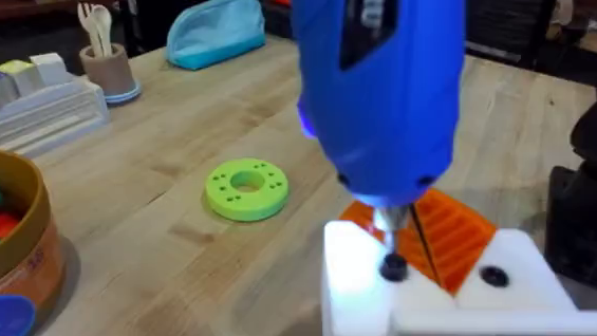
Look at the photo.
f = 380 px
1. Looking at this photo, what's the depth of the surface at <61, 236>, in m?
0.364 meters
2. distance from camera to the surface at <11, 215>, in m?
0.312 meters
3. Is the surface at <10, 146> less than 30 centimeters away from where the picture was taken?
no
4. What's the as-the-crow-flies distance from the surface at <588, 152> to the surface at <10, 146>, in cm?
59.7 centimeters
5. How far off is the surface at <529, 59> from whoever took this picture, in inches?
60.0 inches
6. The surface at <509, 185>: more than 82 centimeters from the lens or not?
no
